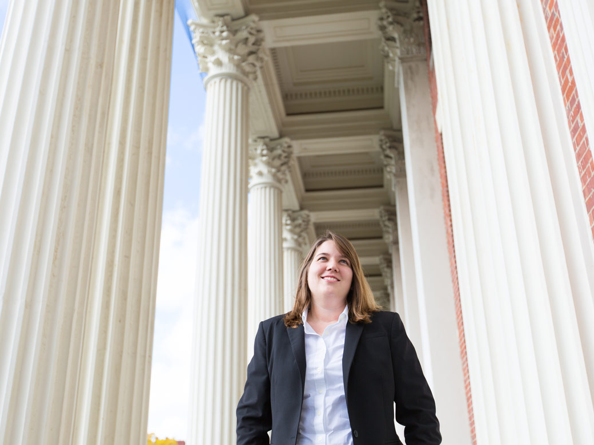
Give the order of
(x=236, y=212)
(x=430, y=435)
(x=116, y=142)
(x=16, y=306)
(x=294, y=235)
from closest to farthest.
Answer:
1. (x=430, y=435)
2. (x=16, y=306)
3. (x=116, y=142)
4. (x=236, y=212)
5. (x=294, y=235)

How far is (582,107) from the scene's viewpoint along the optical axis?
3336 millimetres

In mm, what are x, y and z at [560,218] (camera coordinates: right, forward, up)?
(1656, 3620, 27)

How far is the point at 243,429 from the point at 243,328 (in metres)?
7.19

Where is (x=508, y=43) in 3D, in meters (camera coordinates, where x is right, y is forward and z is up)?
(1.56, 4.27, 1.33)

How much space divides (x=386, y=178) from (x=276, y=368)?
17390mm

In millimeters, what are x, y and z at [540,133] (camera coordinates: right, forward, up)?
(1628, 3860, 599)

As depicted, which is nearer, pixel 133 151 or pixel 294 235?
pixel 133 151

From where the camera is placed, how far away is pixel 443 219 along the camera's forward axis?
10.3 m

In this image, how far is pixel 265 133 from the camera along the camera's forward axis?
664 inches

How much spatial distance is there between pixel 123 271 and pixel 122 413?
1242mm

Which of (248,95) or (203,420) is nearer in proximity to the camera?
(203,420)

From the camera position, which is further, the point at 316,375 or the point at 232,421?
the point at 232,421

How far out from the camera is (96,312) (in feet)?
16.2

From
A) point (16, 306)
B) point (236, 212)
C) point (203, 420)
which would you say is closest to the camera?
point (16, 306)

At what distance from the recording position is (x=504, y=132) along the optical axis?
4181mm

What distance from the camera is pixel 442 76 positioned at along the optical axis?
6598mm

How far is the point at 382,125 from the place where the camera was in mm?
16995

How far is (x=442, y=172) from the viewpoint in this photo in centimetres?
1034

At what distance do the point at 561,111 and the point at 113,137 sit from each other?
3.90m

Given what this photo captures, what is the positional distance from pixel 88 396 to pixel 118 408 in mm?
356

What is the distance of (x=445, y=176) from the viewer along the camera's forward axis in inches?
396

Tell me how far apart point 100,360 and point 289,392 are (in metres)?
2.74
